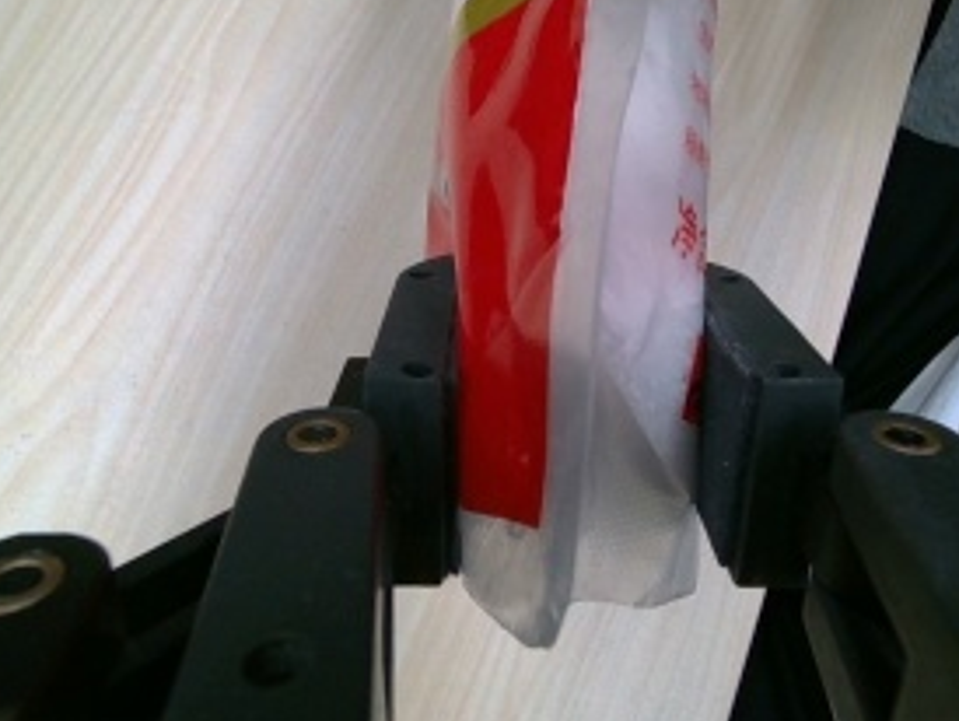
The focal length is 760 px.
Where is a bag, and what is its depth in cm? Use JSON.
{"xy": [565, 194], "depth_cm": 8.3}
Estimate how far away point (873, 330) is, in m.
0.360
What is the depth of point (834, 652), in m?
0.076
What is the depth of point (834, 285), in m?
0.300
